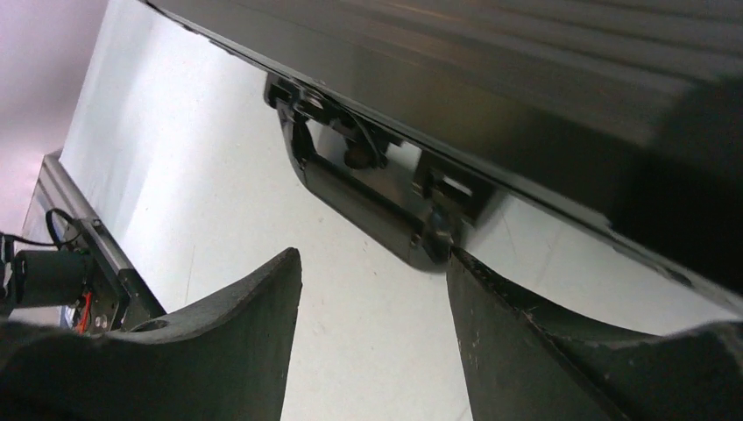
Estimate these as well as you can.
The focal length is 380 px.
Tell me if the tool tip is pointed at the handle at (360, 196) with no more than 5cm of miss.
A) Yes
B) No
A
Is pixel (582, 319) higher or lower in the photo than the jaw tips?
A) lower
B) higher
A
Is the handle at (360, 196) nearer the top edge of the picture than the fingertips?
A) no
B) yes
B
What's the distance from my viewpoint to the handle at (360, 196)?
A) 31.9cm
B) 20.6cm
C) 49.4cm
B
